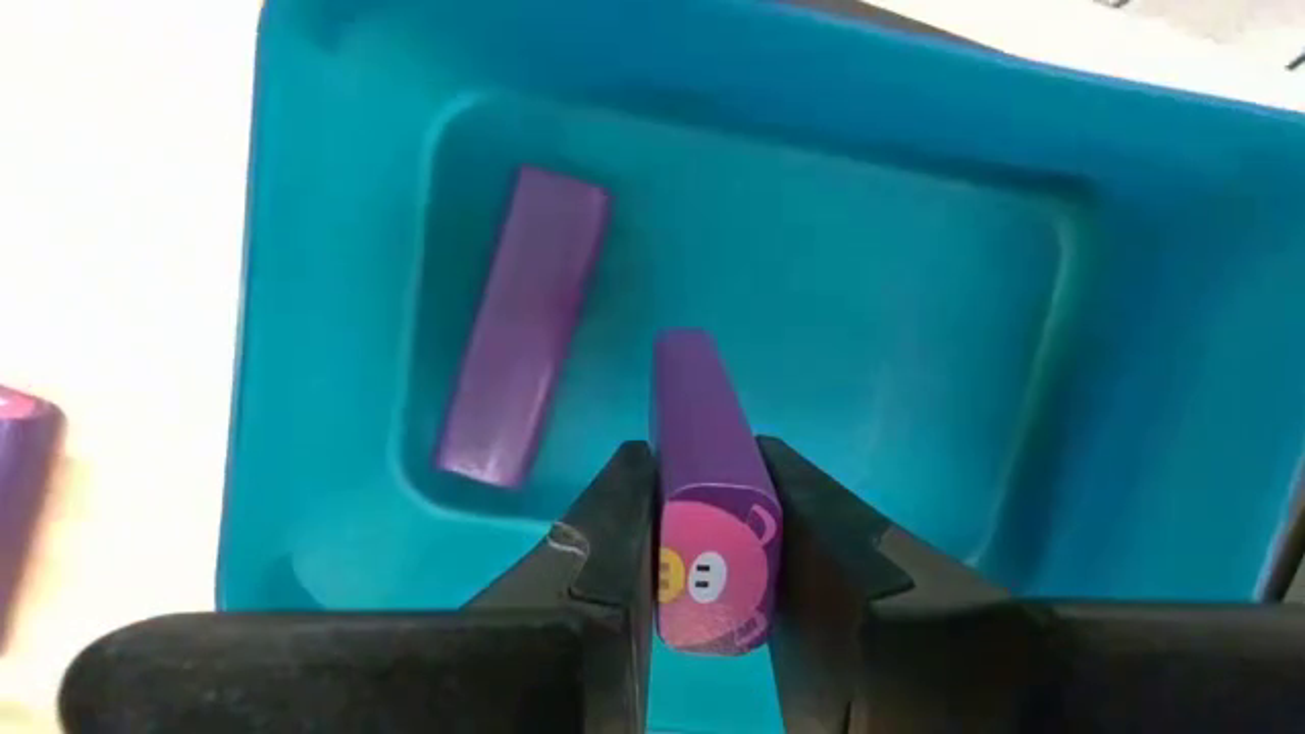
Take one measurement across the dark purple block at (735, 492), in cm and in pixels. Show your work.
Actual span ≈ 1.4 cm
Edge pixels: (662, 493), (776, 492)
Apparent span = √((776 - 662)² + (493 - 492)²) = 114 px
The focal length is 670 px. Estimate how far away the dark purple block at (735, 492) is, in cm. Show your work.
Depth = focal length × actual span / apparent span = 670 × 1.4 / 114 = 8.2 cm
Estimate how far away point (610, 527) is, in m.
0.074
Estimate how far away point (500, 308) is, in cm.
15.6
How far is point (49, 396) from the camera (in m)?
0.169
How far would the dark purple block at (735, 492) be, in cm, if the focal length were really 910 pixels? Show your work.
Depth = focal length × actual span / apparent span = 910 × 1.4 / 114 = 11.2 cm
